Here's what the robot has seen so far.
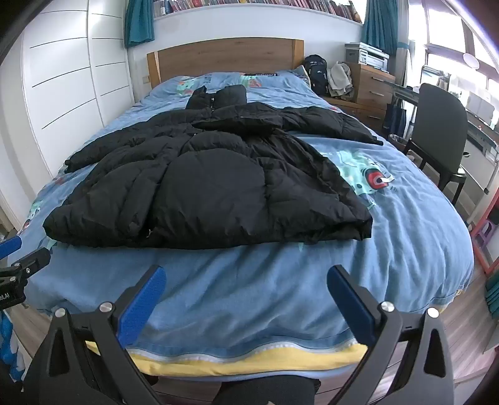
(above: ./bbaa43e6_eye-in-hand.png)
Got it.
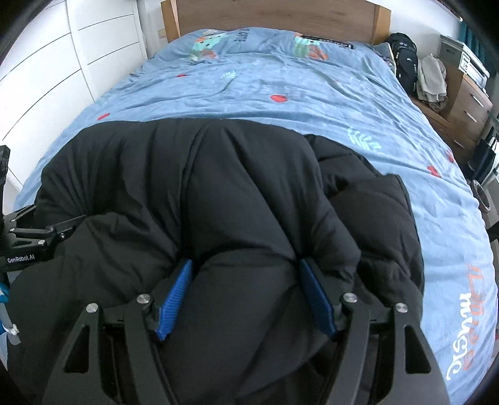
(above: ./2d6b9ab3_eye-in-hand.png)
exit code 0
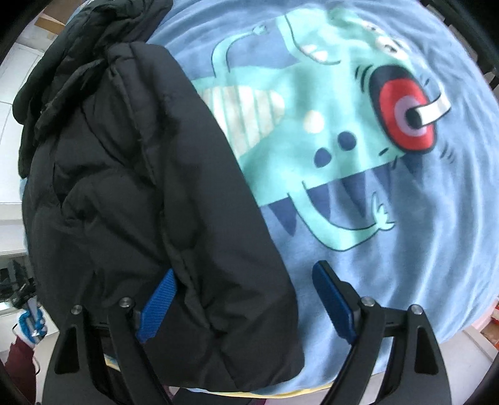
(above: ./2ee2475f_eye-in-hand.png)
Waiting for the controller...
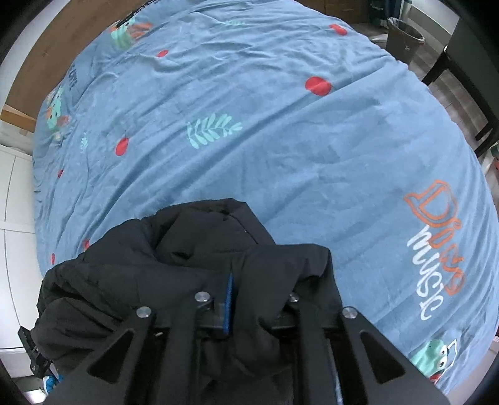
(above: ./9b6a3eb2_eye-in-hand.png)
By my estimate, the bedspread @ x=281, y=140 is 233 millimeters from the camera.
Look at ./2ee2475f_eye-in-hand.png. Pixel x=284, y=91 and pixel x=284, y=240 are 101 millimeters apart.
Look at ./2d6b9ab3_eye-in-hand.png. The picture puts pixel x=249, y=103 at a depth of 353 millimeters.
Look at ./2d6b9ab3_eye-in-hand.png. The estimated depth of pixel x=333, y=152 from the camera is 175 millimeters.
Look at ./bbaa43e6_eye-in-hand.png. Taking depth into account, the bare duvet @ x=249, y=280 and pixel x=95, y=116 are 1697 millimeters apart.
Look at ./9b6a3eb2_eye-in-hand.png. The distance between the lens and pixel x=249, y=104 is 254 millimeters.
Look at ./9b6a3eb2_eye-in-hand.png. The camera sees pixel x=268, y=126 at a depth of 239 millimeters.
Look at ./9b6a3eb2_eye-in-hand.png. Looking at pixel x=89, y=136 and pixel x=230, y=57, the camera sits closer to pixel x=230, y=57.
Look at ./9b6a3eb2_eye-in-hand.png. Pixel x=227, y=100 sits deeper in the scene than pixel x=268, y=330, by 196 millimeters.
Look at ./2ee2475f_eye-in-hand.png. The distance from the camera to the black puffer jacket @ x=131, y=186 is 112 millimeters.
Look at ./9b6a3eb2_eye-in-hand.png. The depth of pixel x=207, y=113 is 272 millimeters.
